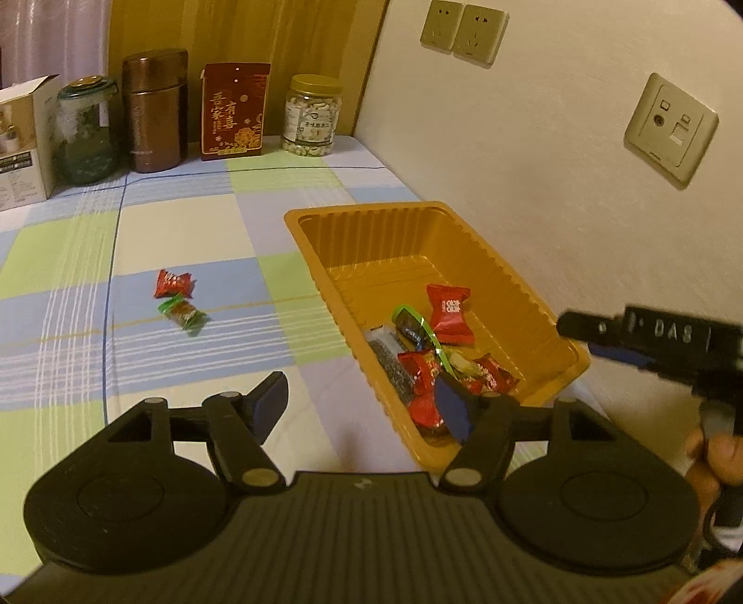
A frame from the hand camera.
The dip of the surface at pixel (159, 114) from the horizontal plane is 87 deg.
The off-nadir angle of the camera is 46 deg.
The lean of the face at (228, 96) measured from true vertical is 0 deg.
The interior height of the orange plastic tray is 64 millimeters.
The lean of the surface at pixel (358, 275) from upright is 88 deg.
